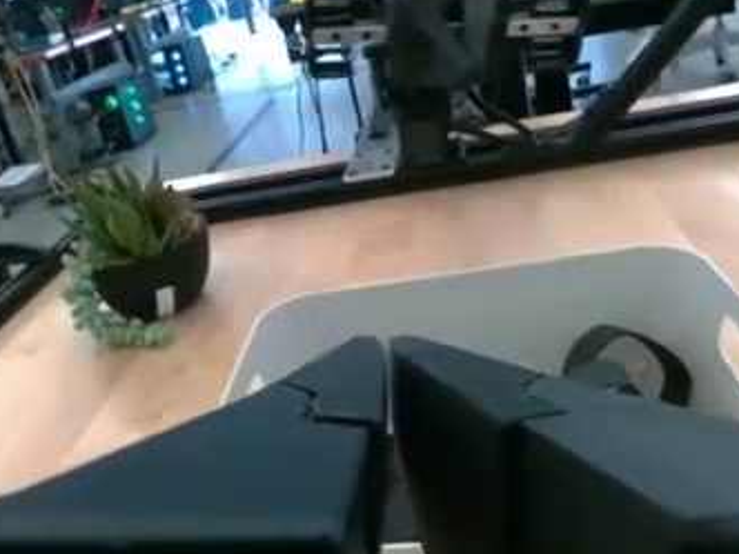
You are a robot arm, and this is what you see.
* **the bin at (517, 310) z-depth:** 34.1 cm.
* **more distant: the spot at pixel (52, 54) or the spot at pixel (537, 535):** The spot at pixel (52, 54).
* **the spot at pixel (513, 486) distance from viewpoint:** 6.8 cm.
